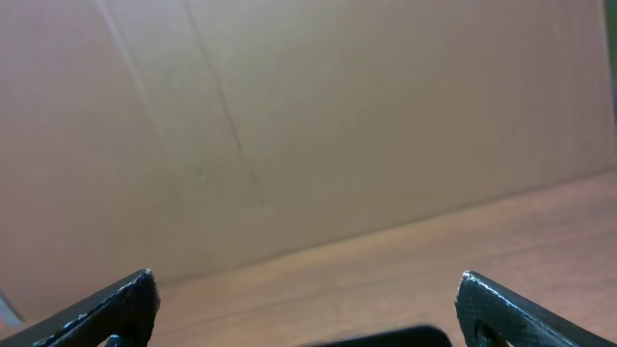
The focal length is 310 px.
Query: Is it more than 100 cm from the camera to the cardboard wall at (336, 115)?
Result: No
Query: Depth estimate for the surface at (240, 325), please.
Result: About 50.2 cm from the camera.
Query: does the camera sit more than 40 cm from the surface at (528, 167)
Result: Yes
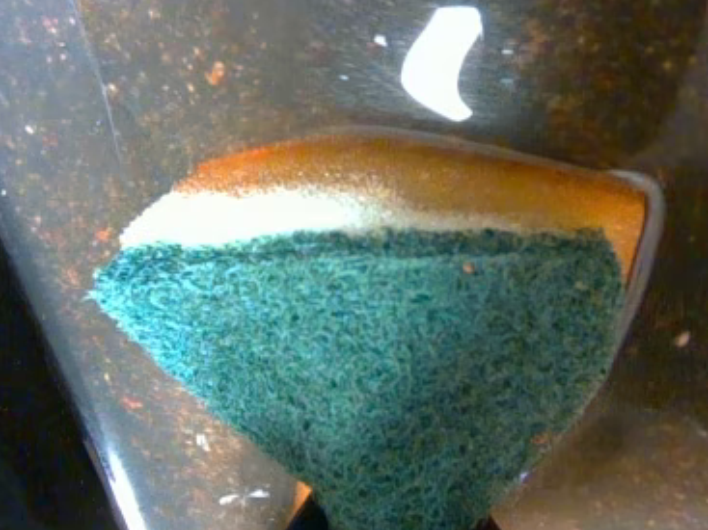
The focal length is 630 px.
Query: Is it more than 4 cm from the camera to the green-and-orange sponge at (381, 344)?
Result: Yes
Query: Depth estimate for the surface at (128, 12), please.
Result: About 7.8 cm from the camera.
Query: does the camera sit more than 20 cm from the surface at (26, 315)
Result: No
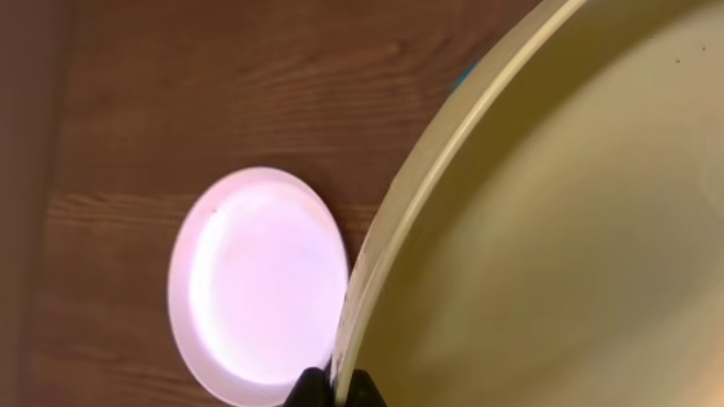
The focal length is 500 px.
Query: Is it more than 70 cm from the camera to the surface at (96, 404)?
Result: No
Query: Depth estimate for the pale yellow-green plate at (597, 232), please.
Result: About 12.6 cm from the camera.
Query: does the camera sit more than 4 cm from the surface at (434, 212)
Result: Yes
